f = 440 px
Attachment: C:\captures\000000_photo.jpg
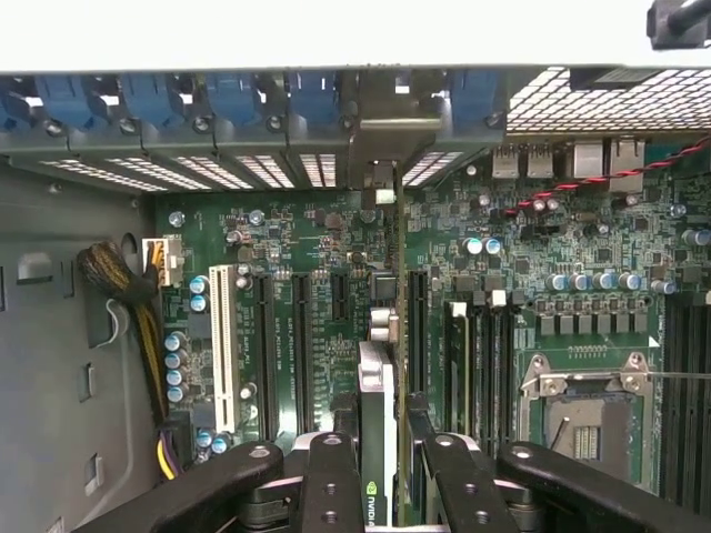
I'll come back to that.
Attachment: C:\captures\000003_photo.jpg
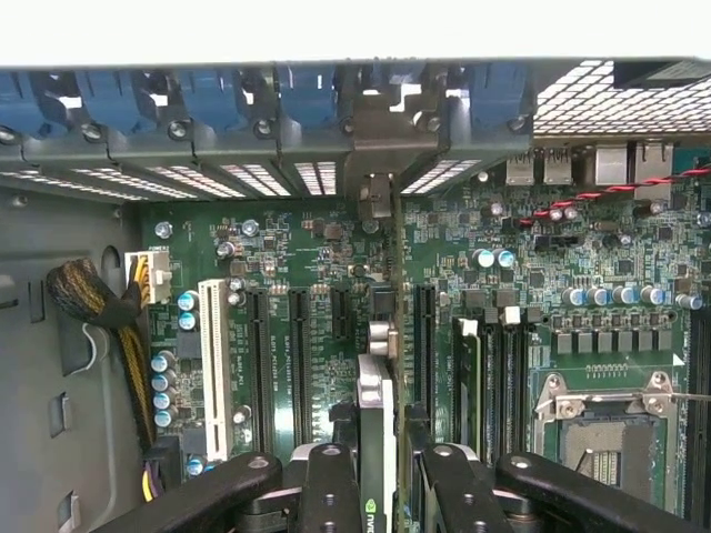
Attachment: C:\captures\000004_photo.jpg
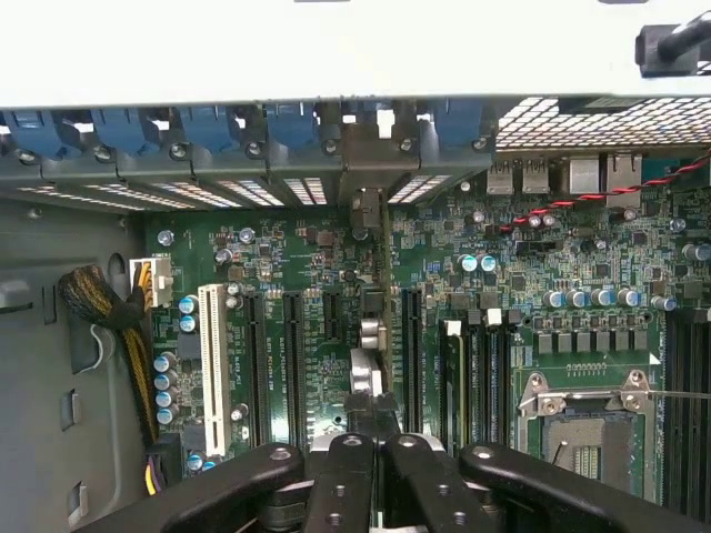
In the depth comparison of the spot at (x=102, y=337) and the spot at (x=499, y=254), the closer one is the spot at (x=102, y=337).
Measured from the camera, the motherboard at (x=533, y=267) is 23.1 cm away.
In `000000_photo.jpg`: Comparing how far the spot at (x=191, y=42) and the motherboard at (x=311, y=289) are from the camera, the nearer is the spot at (x=191, y=42).
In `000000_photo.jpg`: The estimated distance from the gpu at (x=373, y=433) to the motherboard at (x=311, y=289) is 10.8 cm.
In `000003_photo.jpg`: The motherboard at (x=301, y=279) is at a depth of 21.6 cm.
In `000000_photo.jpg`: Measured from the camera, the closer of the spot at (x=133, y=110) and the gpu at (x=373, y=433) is the spot at (x=133, y=110).
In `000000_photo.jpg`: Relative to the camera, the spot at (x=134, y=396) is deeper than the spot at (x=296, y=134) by 9.2 cm.
